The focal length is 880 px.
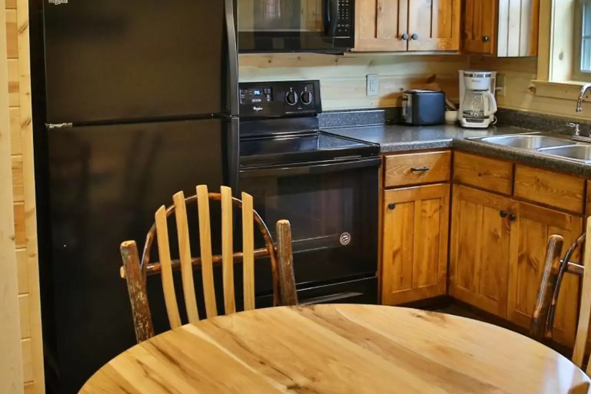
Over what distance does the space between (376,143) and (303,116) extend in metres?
0.48

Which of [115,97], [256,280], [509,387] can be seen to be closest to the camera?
[509,387]

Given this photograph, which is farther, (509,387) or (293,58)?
(293,58)

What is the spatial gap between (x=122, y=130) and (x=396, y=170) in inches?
52.9

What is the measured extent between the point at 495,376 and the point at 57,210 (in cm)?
191

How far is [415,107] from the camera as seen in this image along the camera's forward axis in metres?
4.52

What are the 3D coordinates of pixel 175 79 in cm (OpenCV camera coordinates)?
(-45, -44, 330)

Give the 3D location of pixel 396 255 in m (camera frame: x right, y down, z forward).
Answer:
(0.47, 0.27, 4.10)

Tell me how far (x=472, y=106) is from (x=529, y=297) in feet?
3.87

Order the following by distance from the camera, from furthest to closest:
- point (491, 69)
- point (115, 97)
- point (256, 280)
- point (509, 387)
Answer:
point (491, 69), point (256, 280), point (115, 97), point (509, 387)

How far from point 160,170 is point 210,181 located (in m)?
0.21

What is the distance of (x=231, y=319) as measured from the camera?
7.03 ft

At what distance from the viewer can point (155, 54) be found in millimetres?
3246

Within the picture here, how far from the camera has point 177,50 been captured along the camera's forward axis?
10.8ft

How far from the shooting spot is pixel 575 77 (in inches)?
171

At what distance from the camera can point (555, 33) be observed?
432 centimetres

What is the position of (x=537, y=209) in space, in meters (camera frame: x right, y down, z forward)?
(1.02, 0.05, 3.70)

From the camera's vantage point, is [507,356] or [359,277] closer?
[507,356]

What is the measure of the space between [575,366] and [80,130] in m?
1.98

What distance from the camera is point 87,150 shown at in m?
3.20

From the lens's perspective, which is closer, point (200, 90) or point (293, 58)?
point (200, 90)

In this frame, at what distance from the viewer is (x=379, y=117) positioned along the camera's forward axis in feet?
15.1

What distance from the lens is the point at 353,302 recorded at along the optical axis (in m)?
4.16
